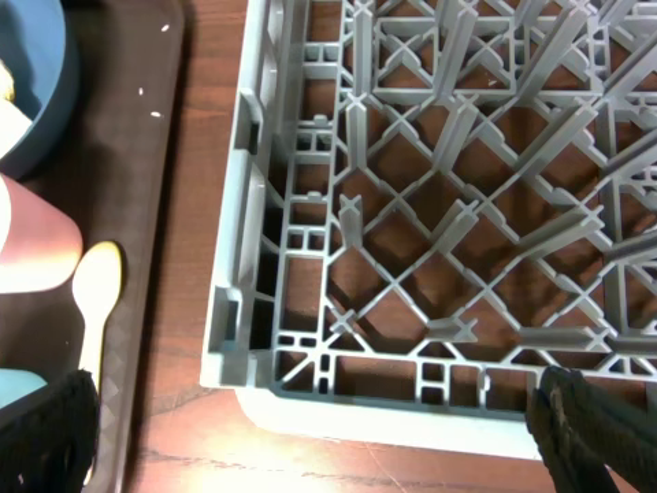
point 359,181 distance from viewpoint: 29.7 cm
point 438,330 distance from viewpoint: 25.0 cm
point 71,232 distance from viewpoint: 29.3 cm
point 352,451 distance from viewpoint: 26.8 cm
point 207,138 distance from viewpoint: 31.7 cm
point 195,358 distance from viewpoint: 28.7 cm
